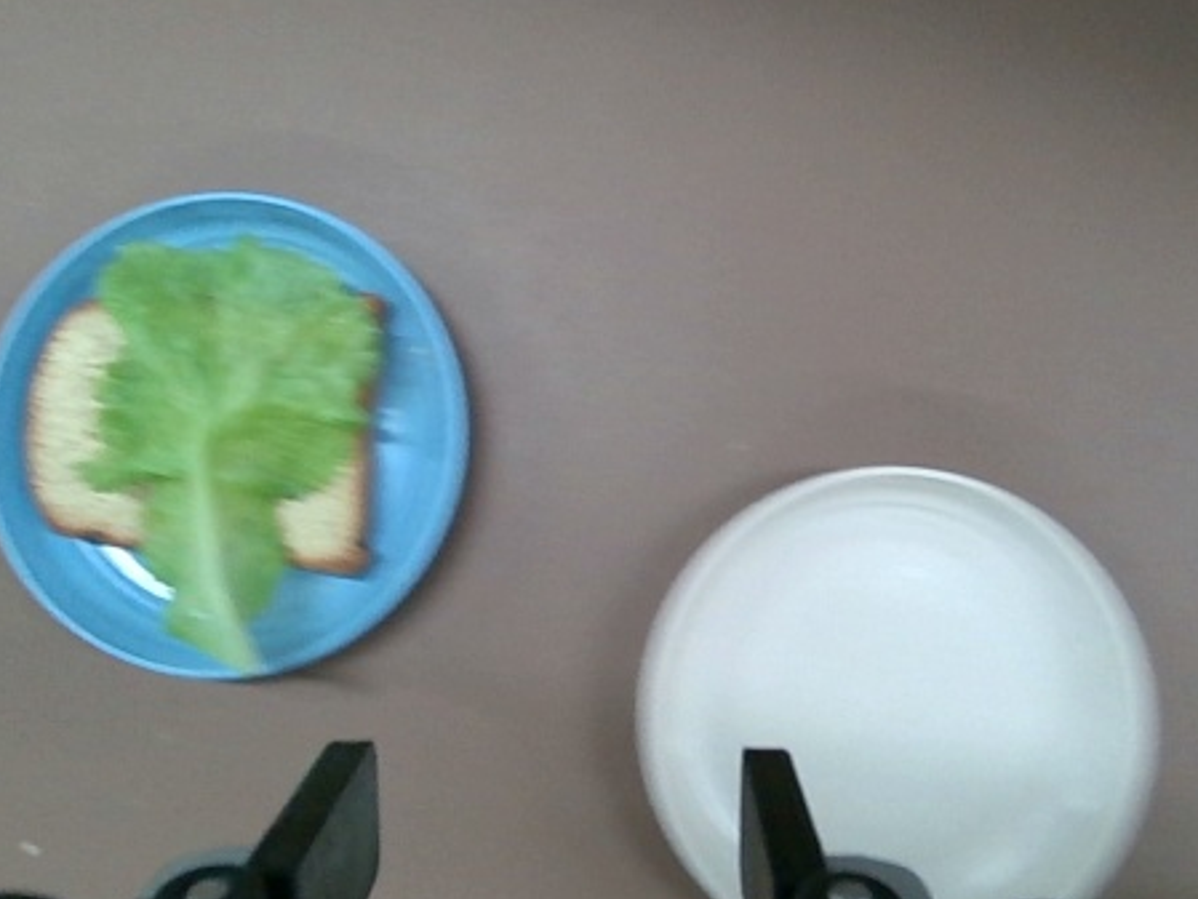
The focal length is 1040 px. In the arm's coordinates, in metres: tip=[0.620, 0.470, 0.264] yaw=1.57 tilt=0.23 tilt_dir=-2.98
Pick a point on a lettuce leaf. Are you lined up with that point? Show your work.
Lettuce leaf: at (246, 364)
Going straight down, the gripper lands at: (626, 640)
Gap right in the picture ≈ -0.143 m
Gap up in the picture ≈ 0.112 m
Picture right, in the arm's axes = (cos(yaw), sin(yaw)) = (cos(1.57), sin(1.57)) = (0.001, 1.000)
Picture up, in the arm's axes = (-sin(yaw), cos(yaw)) = (-1.000, 0.001)
Move = gap right * picture right + gap up * picture up = -0.143 * (0.001, 1.000) + 0.112 * (-1.000, 0.001) = (-0.112, -0.143) m
New position = tip + move = (0.620, 0.470) + (-0.112, -0.143) = (0.508, 0.327) m
Distance to move = sqrt((-0.112)^2 + (-0.143)^2) = 0.182 m
Lined up (within 0.02 m)? 0.182 >= 0.02, so no
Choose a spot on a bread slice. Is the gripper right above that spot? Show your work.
Bread slice: at (324, 526)
Going straight down, the gripper lands at: (626, 640)
Gap right in the picture ≈ -0.120 m
Gap up in the picture ≈ 0.049 m
Picture right, in the arm's axes = (cos(yaw), sin(yaw)) = (cos(1.57), sin(1.57)) = (0.001, 1.000)
Picture up, in the arm's axes = (-sin(yaw), cos(yaw)) = (-1.000, 0.001)
Move = gap right * picture right + gap up * picture up = -0.120 * (0.001, 1.000) + 0.049 * (-1.000, 0.001) = (-0.049, -0.120) m
New position = tip + move = (0.620, 0.470) + (-0.049, -0.120) = (0.571, 0.350) m
Distance to move = sqrt((-0.049)^2 + (-0.120)^2) = 0.130 m
Lined up (within 0.02 m)? 0.130 >= 0.02, so no
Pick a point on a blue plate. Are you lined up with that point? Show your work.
Blue plate: at (86, 585)
Going straight down, the gripper lands at: (626, 640)
Gap right in the picture ≈ -0.222 m
Gap up in the picture ≈ 0.027 m
Picture right, in the arm's axes = (cos(yaw), sin(yaw)) = (cos(1.57), sin(1.57)) = (0.001, 1.000)
Picture up, in the arm's axes = (-sin(yaw), cos(yaw)) = (-1.000, 0.001)
Move = gap right * picture right + gap up * picture up = -0.222 * (0.001, 1.000) + 0.027 * (-1.000, 0.001) = (-0.027, -0.222) m
New position = tip + move = (0.620, 0.470) + (-0.027, -0.222) = (0.593, 0.248) m
Distance to move = sqrt((-0.027)^2 + (-0.222)^2) = 0.224 m
Lined up (within 0.02 m)? 0.224 >= 0.02, so no
